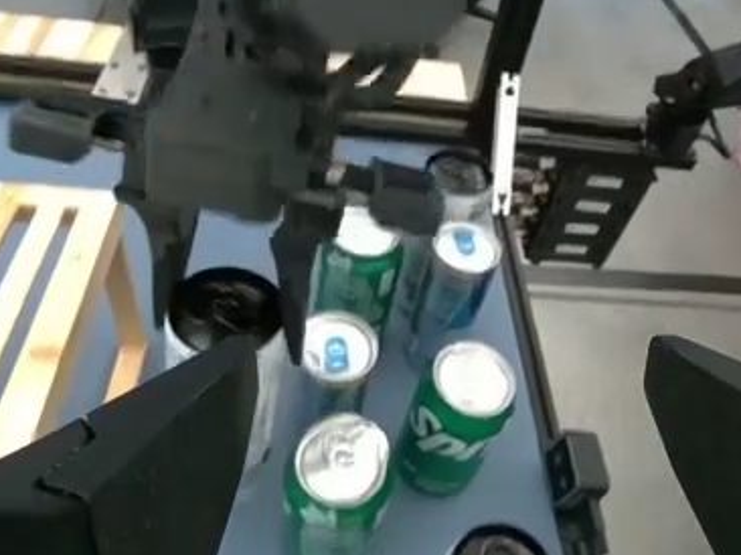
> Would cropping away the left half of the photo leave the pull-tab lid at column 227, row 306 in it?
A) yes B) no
B) no
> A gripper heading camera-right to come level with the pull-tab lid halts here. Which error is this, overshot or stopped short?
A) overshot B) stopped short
A) overshot
